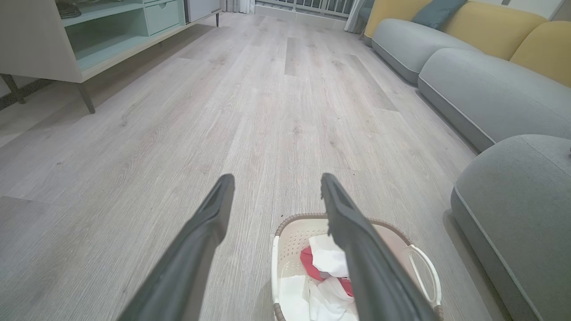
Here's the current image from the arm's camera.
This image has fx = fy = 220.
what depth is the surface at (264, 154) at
86.0 cm or so.

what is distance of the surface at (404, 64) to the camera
It's 183.3 cm away.

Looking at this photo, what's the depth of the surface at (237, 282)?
Depth: 49.8 cm.

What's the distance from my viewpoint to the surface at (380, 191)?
It's about 78.6 cm away.

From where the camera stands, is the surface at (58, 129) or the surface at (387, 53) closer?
That's the surface at (58, 129).

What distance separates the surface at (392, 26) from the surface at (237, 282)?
Close to 266.2 cm.

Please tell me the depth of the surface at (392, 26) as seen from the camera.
The surface at (392, 26) sits about 221.0 cm away.

